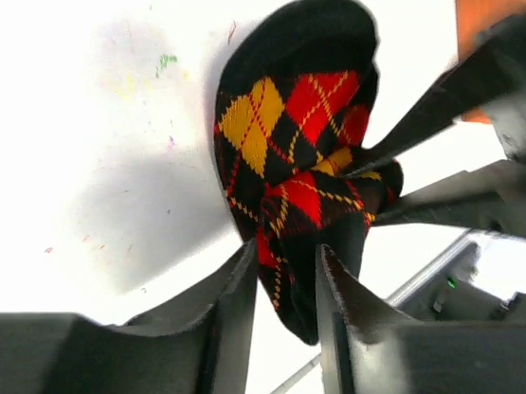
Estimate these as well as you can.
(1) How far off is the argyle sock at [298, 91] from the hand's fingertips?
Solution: Looks like 7.4 cm.
